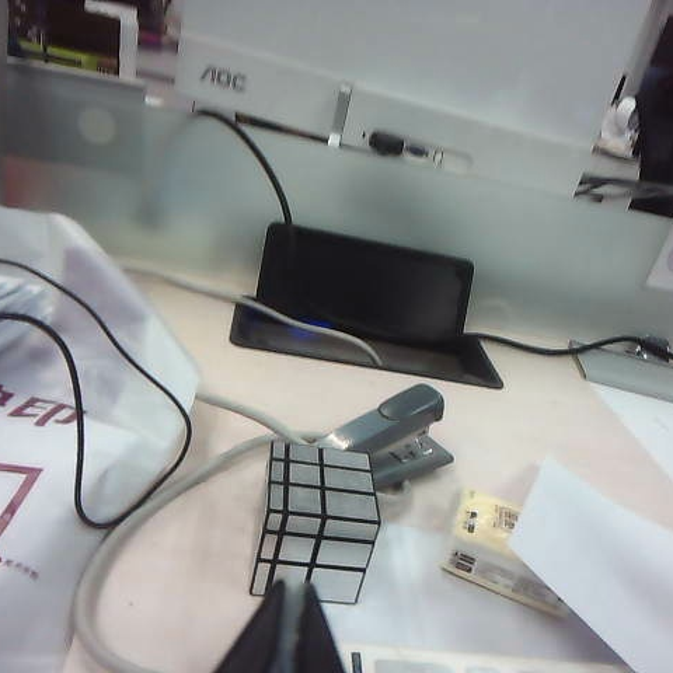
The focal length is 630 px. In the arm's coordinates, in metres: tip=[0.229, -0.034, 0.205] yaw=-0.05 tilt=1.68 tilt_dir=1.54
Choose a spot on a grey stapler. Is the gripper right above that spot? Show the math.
Grey stapler: pixel (389, 433)
Spot straight below the gripper: below the image
Offset right in the image ~ 0.053 m
Offset up in the image ~ 0.283 m
Image right, in the arm's axes = (cos(yaw), sin(yaw)) = (cos(-0.05), sin(-0.05)) = (0.999, -0.050)
Image up, in the arm's axes = (-sin(yaw), cos(yaw)) = (0.050, 0.999)
Move = offset right * image right + offset up * image up = 0.053 * (0.999, -0.050) + 0.283 * (0.050, 0.999) = (0.067, 0.280) m
Target = tip + move = (0.229, -0.034) + (0.067, 0.280) = (0.296, 0.246) m
Length of the move = sqrt(0.067**2 + 0.280**2) = 0.288 m
Lined up (within 0.02 m)? 0.288 >= 0.02, so no
